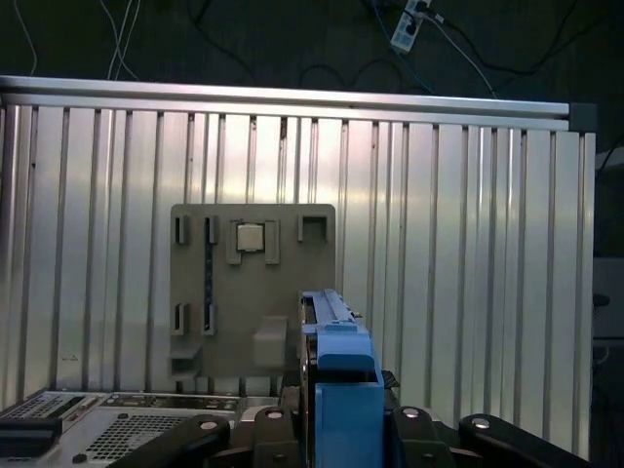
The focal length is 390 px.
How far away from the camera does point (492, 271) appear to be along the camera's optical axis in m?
0.507

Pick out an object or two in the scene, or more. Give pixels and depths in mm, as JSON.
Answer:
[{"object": "chip", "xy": [251, 237], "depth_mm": 479}, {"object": "grey fixture plate", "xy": [254, 283], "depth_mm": 487}, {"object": "disk", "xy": [336, 341], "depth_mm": 121}]

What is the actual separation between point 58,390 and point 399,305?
44.4 cm

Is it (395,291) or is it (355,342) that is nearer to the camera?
(355,342)

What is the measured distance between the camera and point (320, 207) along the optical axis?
1.616ft

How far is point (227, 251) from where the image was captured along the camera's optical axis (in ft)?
1.566

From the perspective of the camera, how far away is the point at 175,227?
1.515ft

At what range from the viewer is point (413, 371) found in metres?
0.498

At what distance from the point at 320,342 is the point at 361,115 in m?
0.434

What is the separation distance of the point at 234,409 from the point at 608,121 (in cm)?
161.9

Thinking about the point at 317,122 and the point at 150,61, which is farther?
the point at 150,61

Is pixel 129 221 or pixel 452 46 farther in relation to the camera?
pixel 452 46

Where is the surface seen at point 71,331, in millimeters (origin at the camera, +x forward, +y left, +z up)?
(486, 303, -116)

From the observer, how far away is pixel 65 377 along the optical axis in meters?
0.484

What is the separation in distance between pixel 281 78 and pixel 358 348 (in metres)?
1.372

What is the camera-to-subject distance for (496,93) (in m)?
1.369

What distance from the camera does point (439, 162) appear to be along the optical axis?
0.507 m

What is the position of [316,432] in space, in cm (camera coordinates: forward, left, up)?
(11.1, -0.2, -5.6)
